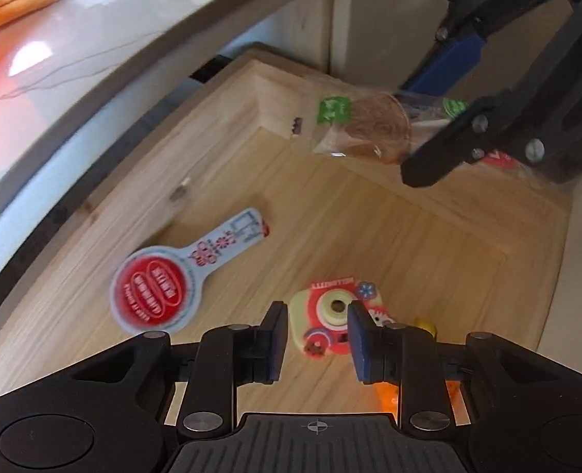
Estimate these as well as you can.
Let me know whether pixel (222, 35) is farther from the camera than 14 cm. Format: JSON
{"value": true}
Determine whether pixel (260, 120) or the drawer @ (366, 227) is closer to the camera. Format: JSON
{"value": "drawer @ (366, 227)"}
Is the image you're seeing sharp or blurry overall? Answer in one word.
Blurry
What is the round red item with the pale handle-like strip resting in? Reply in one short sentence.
It is resting in the wooden drawer.
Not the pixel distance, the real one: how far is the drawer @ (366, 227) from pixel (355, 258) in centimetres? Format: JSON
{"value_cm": 2.3}
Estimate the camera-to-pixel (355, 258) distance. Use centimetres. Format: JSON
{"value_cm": 22.7}
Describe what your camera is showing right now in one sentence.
My black gripper is over an open wooden drawer holding a few small colourful packaged items, while another dark gripper at the upper right has a clear wrapped item by it.
